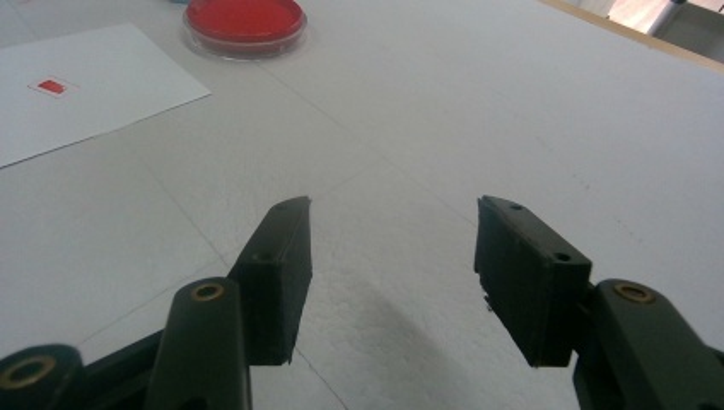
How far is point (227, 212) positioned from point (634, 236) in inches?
7.32

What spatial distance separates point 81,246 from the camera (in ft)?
0.451

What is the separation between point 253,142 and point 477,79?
157mm

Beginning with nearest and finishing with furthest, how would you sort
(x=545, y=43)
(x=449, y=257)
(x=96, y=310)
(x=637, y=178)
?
1. (x=96, y=310)
2. (x=449, y=257)
3. (x=637, y=178)
4. (x=545, y=43)

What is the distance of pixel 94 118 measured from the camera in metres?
0.183

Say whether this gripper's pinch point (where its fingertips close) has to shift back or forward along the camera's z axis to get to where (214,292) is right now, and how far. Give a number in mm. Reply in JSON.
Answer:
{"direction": "back", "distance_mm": 45}

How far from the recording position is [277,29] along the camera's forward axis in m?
0.234

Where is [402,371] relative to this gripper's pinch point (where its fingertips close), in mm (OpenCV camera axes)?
(5, 48, 9)

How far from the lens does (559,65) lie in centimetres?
27.8

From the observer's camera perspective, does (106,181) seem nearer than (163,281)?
No

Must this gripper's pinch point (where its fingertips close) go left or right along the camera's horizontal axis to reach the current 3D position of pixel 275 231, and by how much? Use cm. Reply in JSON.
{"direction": "left", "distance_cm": 2.8}

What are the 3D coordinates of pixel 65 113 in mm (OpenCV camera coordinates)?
(-147, -45, 183)

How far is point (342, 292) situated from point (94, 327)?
0.082 meters

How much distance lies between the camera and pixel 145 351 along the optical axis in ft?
0.208

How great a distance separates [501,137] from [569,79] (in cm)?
10.3

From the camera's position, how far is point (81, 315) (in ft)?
0.398

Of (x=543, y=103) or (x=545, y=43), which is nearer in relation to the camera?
(x=543, y=103)

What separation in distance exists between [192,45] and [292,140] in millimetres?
114

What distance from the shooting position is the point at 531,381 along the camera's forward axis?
12.4 centimetres

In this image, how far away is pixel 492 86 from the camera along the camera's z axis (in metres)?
0.248

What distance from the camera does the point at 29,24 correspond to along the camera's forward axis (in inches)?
9.15

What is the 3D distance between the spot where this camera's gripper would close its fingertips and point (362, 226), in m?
0.047

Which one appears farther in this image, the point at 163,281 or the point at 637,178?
the point at 637,178

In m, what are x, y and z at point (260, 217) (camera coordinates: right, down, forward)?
(-0.042, 0.006, 0.155)

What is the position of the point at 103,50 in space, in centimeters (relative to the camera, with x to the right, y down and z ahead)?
(-15.7, -9.4, 22.4)

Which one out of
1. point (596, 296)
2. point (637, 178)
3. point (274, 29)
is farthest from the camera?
point (274, 29)
